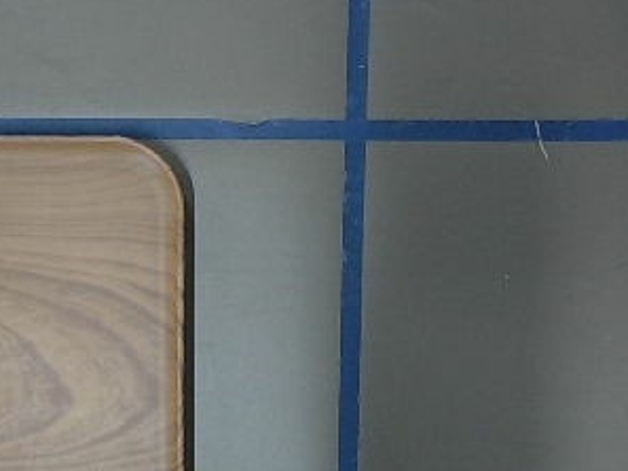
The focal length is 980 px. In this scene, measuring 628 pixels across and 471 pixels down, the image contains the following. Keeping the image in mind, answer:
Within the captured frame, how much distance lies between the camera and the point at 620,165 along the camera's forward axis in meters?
0.478

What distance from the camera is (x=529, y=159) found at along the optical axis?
18.77 inches

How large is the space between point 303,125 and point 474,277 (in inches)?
4.37

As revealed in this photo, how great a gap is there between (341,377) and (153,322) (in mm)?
97

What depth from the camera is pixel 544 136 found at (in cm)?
47.6

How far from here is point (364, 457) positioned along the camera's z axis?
0.486 m

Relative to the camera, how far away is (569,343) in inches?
19.06

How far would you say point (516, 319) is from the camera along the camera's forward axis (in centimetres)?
48.3

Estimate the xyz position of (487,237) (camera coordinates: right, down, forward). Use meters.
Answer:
(0.083, 0.001, 0.479)

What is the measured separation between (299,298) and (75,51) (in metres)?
0.161

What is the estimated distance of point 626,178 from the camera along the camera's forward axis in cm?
47.9

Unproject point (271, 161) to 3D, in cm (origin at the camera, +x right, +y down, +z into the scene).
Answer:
(-2.1, -3.6, 47.4)

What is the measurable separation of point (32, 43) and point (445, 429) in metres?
0.276

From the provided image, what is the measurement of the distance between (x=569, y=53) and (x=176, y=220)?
0.202 meters

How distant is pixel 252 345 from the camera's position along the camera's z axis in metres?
0.480

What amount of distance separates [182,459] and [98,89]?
186 mm

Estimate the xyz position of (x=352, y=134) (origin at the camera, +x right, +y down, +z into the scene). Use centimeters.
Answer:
(1.8, -4.8, 47.4)

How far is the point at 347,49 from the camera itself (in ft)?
1.546
